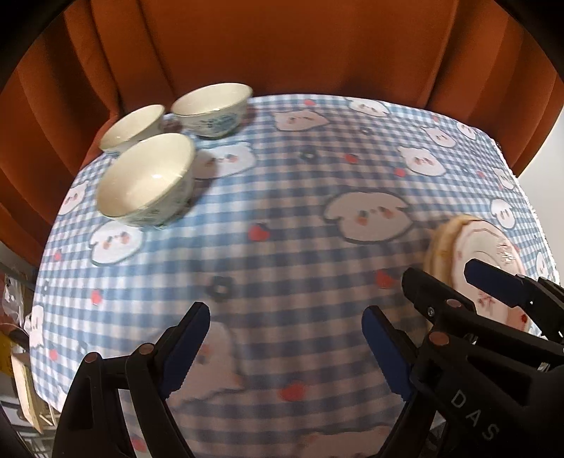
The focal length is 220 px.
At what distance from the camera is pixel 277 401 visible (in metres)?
0.151

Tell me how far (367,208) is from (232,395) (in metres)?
0.245

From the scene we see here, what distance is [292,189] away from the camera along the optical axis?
10.08 inches

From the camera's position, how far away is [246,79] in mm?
337

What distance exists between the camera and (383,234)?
8.97 inches

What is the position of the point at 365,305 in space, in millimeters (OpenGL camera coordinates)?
(78, -56, -192)

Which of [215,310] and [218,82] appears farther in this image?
[218,82]

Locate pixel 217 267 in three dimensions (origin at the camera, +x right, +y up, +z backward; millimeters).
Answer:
(-65, -22, -208)

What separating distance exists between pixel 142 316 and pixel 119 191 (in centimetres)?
14.8

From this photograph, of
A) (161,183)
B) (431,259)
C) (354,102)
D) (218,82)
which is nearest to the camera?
(431,259)

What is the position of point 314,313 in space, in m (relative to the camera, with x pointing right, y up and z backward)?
(0.028, -0.061, -0.189)

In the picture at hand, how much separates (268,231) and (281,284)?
0.059m

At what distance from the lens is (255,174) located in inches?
10.52

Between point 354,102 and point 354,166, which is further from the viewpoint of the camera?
point 354,102

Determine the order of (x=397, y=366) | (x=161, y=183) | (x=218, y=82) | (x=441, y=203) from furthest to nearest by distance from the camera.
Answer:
(x=218, y=82)
(x=441, y=203)
(x=161, y=183)
(x=397, y=366)

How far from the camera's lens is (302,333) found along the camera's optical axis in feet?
0.591

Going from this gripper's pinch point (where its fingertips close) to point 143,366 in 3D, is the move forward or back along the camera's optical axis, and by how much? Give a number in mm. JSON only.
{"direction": "back", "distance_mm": 72}

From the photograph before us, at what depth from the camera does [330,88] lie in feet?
1.226

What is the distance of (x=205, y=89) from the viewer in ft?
0.925

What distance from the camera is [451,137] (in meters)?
0.359

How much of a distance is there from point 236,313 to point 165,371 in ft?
0.413

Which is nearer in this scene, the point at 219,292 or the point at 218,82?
the point at 219,292

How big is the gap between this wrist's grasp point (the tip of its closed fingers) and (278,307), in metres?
0.064

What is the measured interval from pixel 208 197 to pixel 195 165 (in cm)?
7.4

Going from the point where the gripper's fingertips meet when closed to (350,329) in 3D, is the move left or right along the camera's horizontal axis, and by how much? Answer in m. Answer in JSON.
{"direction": "right", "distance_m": 0.061}

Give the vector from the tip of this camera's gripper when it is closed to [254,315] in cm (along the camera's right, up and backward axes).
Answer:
(-2.6, -2.8, -5.6)

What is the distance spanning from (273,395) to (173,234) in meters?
0.196
